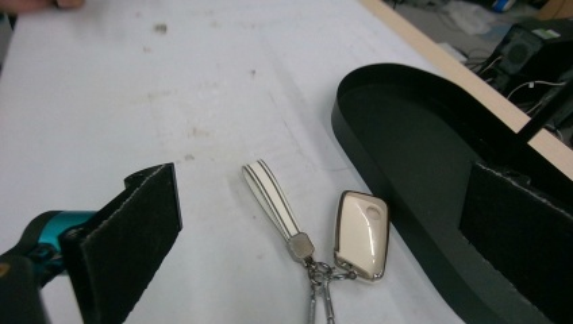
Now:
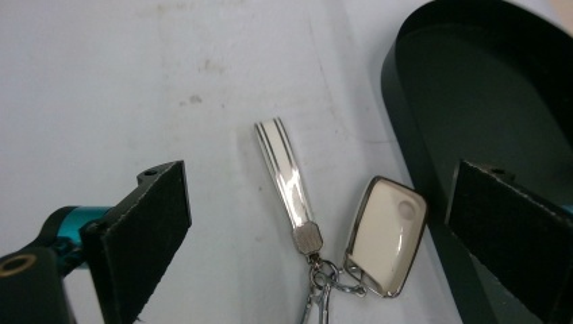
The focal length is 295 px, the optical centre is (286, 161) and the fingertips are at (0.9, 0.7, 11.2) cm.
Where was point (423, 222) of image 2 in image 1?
[387, 219]
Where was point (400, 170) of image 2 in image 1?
[362, 187]
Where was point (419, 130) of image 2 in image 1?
[368, 152]
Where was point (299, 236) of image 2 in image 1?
[294, 245]
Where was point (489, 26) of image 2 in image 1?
[400, 83]
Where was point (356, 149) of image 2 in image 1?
[324, 176]
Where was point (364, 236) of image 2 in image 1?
[345, 237]
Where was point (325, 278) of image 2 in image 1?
[322, 275]
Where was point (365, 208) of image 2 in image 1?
[341, 216]
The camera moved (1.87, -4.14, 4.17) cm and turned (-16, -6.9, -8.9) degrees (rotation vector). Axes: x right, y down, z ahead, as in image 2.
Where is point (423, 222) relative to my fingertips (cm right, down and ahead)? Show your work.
In image 1: (387, 219)
Lens distortion: small
With the camera's turn undone = (387, 219) rotated by (16, 6.9, 8.9) degrees = (422, 155)
Disparity in y = 155 - 222 = -67 px
Pixels from centre = 155 - 161 = -6 px
Depth = (focal length * move down - pixels from centre * move ahead) / disparity = (295 * (-4.14) - (-6) * 4.17) / (-67) = (-1221.3 - (-25.02)) / (-67) = -1196.28 / (-67) = 17.9 cm
Right of the camera = (x - centre x) * depth / focal length = (423 - 286) * 17.9 / 295 = 8.3 cm
Down from the camera = (y - centre y) * depth / focal length = (222 - 161) * 17.9 / 295 = 3.7 cm
From the fingertips = (right, down, depth) - fingertips = (8.3, 3.7, 17.9) - (0.9, 0.7, 11.2) = (7.4, 3.0, 6.7) cm
Between the fingers? no
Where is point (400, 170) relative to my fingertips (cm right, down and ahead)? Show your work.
In image 1: (362, 187)
Lens distortion: small
With the camera's turn undone = (362, 187) rotated by (16, 6.9, 8.9) degrees = (404, 119)
Disparity in y = 119 - 170 = -51 px
Pixels from centre = 119 - 161 = -42 px
Depth = (focal length * move down - pixels from centre * move ahead) / disparity = (295 * (-4.14) - (-42) * 4.17) / (-51) = (-1221.3 - (-175.14)) / (-51) = -1046.16 / (-51) = 20.5 cm
Right of the camera = (x - centre x) * depth / focal length = (400 - 286) * 20.5 / 295 = 7.9 cm
Down from the camera = (y - centre y) * depth / focal length = (170 - 161) * 20.5 / 295 = 0.6 cm
From the fingertips = (right, down, depth) - fingertips = (7.9, 0.6, 20.5) - (0.9, 0.7, 11.2) = (7.0, -0.1, 9.3) cm
Between the fingers? no
